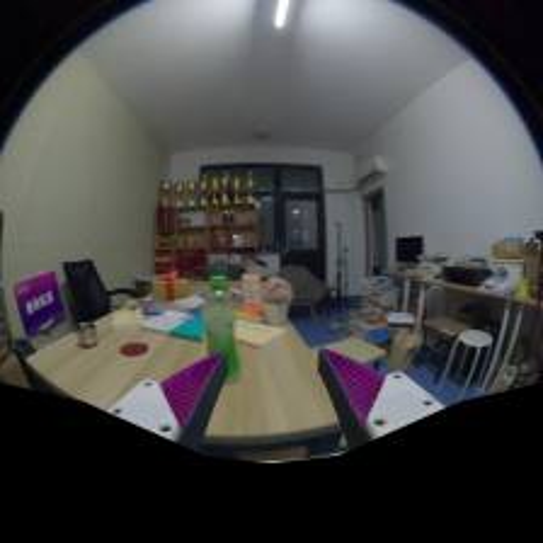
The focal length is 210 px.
measured depth of the wooden table at pixel [263, 379] = 0.38 meters.
measured depth of pixel [180, 265] = 3.23 meters.
measured depth of pixel [173, 173] = 3.41 meters.
measured depth of pixel [384, 168] = 2.75 meters.
measured depth of pixel [190, 216] = 3.40 meters.
measured depth of pixel [212, 229] = 3.45 meters.
